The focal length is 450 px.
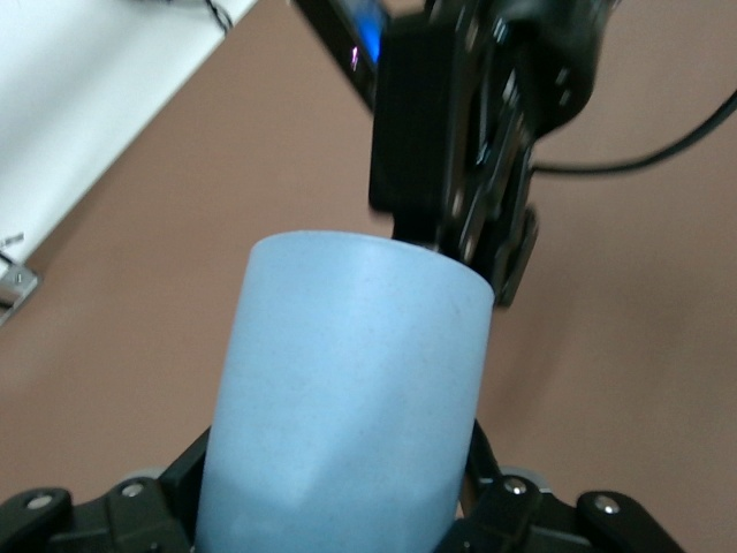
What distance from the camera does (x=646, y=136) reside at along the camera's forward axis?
54.8 cm

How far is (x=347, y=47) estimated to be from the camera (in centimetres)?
18.2

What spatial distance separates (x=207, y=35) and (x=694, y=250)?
0.69 meters

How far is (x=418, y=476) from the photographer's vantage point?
0.10 meters

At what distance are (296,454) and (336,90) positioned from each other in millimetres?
568

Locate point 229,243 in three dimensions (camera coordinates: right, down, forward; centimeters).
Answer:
(-16.7, -4.4, 52.3)

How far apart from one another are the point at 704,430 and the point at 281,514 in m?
0.52

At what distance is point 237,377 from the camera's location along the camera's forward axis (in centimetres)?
11.0

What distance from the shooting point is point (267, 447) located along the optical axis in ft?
0.33

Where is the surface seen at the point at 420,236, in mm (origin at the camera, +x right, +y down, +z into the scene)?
(15, -13, 134)

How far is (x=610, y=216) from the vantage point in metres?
0.53

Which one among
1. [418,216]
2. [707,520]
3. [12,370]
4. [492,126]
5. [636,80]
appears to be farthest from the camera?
[636,80]

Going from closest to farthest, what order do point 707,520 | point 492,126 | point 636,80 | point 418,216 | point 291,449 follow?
point 291,449
point 418,216
point 492,126
point 707,520
point 636,80

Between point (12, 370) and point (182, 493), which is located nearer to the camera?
point (182, 493)

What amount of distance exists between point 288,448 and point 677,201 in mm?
592

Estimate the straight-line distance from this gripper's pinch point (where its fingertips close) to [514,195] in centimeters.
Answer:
11.8

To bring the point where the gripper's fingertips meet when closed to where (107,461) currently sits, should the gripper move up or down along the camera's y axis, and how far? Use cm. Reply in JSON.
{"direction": "down", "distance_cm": 12.2}

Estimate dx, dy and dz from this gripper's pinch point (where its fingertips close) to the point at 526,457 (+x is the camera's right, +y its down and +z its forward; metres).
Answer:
(0.168, 0.117, 0.287)

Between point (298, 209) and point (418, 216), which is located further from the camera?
point (298, 209)

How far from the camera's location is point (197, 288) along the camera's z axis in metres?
0.51

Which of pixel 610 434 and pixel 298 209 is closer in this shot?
pixel 610 434

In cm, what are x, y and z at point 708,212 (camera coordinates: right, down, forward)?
(39.9, -8.2, 52.5)

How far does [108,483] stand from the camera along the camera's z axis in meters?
0.45

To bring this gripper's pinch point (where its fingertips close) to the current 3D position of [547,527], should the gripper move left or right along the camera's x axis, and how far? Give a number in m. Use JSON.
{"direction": "right", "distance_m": 0.051}

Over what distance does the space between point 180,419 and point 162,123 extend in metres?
0.37

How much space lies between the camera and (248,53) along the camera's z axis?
0.61 meters

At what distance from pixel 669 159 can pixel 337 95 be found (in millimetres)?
423
